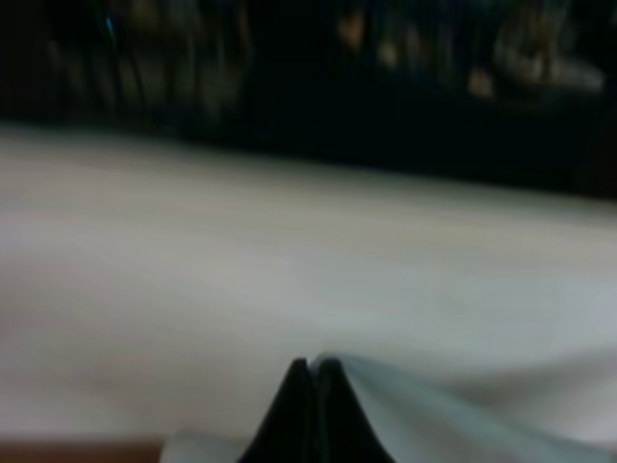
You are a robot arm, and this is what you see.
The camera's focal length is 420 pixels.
From where this photo was taken, how far away is the point at [611, 373]? I need it in cm. Answer: 47.6
how far away is the point at [609, 419] from the point at [611, 373]
I need it in cm. Answer: 12.4
How far does the point at [458, 46] lie from the point of view of this shot? I need it in cm. Answer: 35.7
camera to the point at [357, 306] distance pls
I need it in cm. Answer: 38.0
